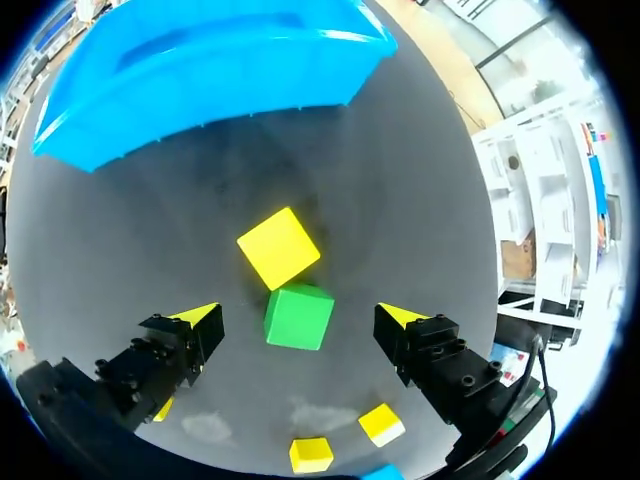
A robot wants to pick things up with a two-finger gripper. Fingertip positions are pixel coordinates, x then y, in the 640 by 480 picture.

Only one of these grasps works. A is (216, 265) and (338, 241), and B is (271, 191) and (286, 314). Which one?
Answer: A

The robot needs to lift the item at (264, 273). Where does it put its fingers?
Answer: [[244, 289], [335, 266]]

